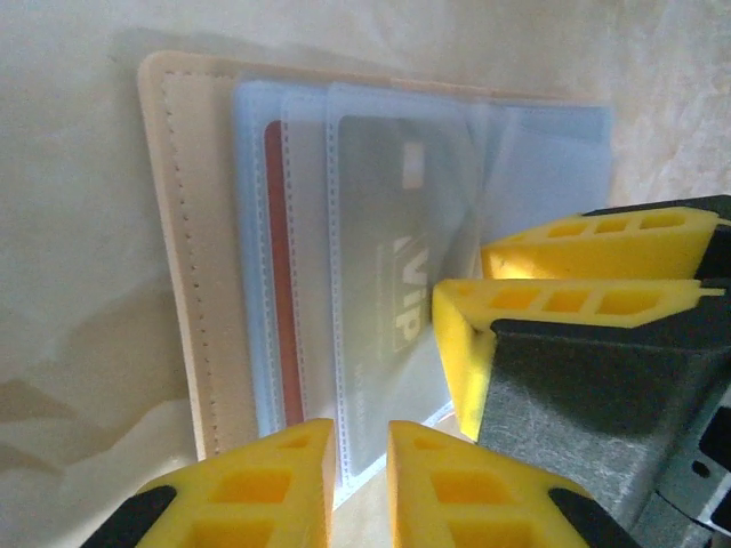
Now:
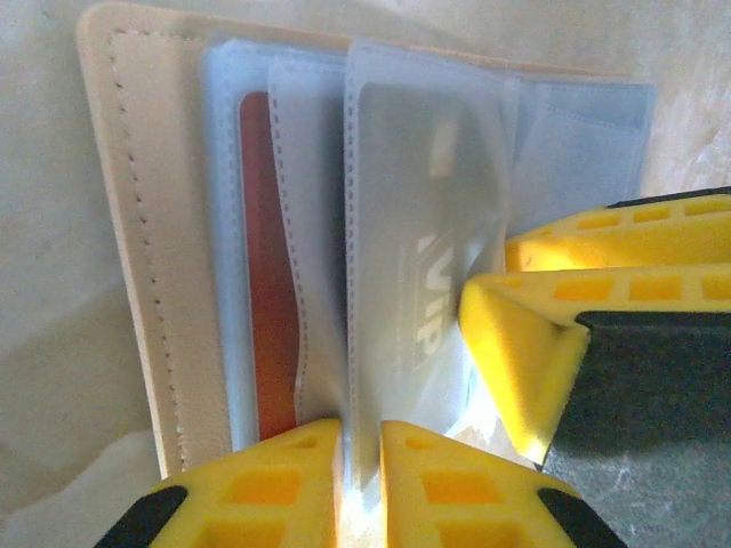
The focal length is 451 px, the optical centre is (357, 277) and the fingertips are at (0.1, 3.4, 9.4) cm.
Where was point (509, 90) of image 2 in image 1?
[478, 115]
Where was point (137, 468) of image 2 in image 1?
[171, 433]
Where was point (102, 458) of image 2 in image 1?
[142, 422]
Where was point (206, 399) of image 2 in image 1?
[235, 376]
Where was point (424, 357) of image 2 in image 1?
[404, 341]
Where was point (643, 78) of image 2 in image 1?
[601, 101]
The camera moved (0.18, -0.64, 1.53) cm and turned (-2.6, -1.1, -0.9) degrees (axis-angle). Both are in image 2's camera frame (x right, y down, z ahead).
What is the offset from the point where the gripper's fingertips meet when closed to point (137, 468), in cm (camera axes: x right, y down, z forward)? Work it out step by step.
In image 1: (171, 433)
Lens distortion: small
Without the rotation = (171, 433) rotated by (2.6, 1.1, 0.9) degrees = (181, 407)
Disparity in y = 407 − 468 = -61 px
Pixels from centre = 407 − 277 = 130 px
Depth = (focal length × move down − pixels from centre × move ahead) / disparity = (451 × (-0.64) − 130 × 1.53) / (-61) = (-288.64 − 198.9) / (-61) = -487.54 / (-61) = 8.0 cm
Right of the camera = (x − centre x) × depth / focal length = (137 − 357) × 8.0 / 451 = -3.9 cm
Down from the camera = (y − centre y) × depth / focal length = (468 − 277) × 8.0 / 451 = 3.4 cm
From the fingertips = (right, down, depth) − fingertips = (-3.9, 3.4, 8.0) − (0.1, 3.4, 9.4) = (-4.0, 0.0, -1.4) cm
Would closing now pinch that exact spot? maybe
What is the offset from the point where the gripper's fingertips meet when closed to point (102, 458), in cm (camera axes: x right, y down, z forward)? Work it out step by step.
In image 1: (142, 422)
Lens distortion: small
Without the rotation = (142, 422) rotated by (2.6, 1.1, 0.9) degrees = (153, 395)
Disparity in y = 395 − 458 = -63 px
Pixels from centre = 395 − 277 = 118 px
Depth = (focal length × move down − pixels from centre × move ahead) / disparity = (451 × (-0.64) − 118 × 1.53) / (-63) = (-288.64 − 180.54) / (-63) = -469.18 / (-63) = 7.4 cm
Right of the camera = (x − centre x) × depth / focal length = (102 − 357) × 7.4 / 451 = -4.2 cm
Down from the camera = (y − centre y) × depth / focal length = (458 − 277) × 7.4 / 451 = 3.0 cm
From the fingertips = (right, down, depth) − fingertips = (-4.2, 3.0, 7.4) − (0.1, 3.4, 9.4) = (-4.3, -0.4, -2.0) cm
Would closing now pinch that exact spot? maybe
